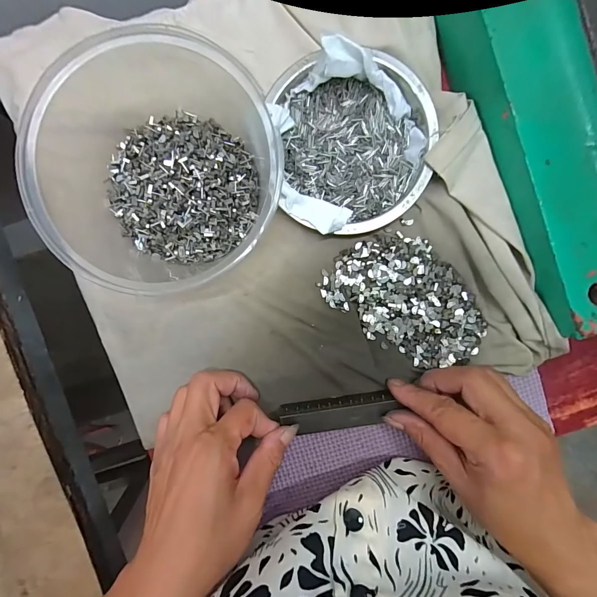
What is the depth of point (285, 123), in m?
0.219
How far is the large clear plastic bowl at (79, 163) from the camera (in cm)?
21.9
